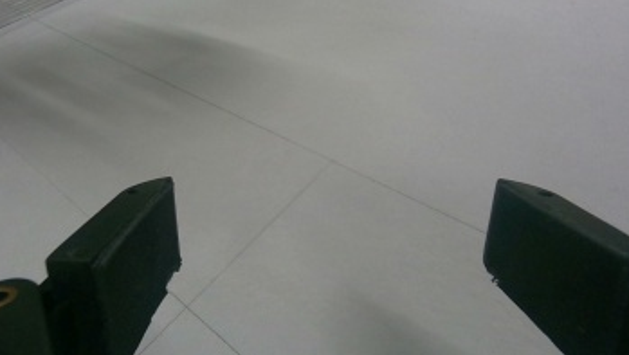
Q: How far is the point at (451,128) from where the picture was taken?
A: The point at (451,128) sits about 204 millimeters away.
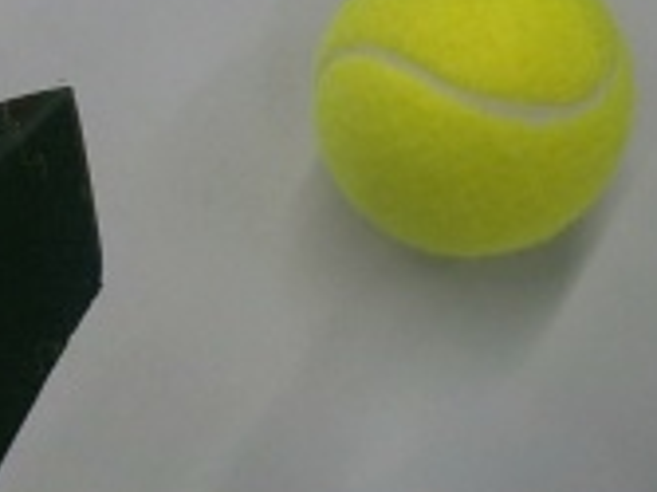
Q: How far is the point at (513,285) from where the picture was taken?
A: The point at (513,285) sits about 201 millimeters away.
